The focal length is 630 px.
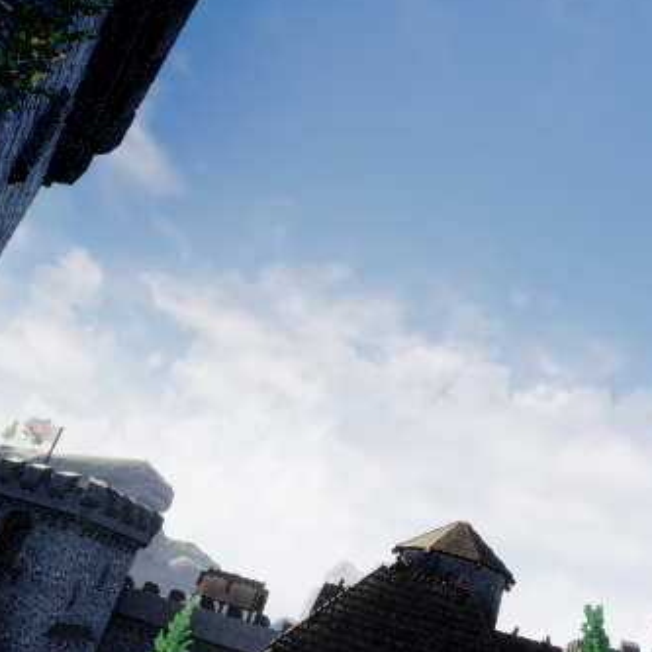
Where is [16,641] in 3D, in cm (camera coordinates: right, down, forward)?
(-2225, 2328, 4523)

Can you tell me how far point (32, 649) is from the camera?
1806 inches

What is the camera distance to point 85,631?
2008 inches

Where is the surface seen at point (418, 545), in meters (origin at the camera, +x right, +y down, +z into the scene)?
(4.68, 11.09, 29.60)

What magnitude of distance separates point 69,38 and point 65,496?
4822 centimetres

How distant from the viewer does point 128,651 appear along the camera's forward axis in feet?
186

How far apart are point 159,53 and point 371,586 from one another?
14930 mm

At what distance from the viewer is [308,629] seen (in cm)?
1691

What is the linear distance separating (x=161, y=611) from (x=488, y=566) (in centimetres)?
4047

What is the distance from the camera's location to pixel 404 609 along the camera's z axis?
17383 mm

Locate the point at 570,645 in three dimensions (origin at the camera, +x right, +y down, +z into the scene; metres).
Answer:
(23.08, 30.10, 52.65)

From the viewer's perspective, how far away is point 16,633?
45.5m

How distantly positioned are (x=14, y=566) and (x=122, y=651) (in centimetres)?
1568

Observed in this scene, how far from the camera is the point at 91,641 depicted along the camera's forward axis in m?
51.2

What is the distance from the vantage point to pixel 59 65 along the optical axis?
31.0ft

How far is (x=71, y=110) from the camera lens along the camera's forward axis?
1422 cm

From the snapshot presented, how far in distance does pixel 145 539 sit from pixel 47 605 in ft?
36.8
